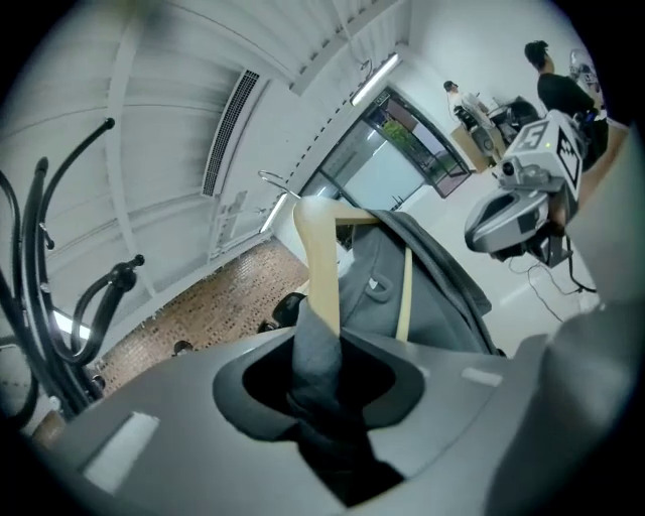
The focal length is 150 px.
[INFO] estimated depth of the spot at 286,264: 4.3 meters.
[INFO] depth order the spot at 371,122 vs the spot at 367,246 - farther: The spot at 371,122.
[INFO] depth separation the spot at 194,307 to the spot at 278,256: 2.0 meters.
[INFO] the spot at 175,238 depth estimate: 1.8 meters.
[INFO] camera depth of the spot at 383,147: 2.8 meters.
[INFO] the spot at 194,307–the spot at 286,264 distance: 2.5 meters.
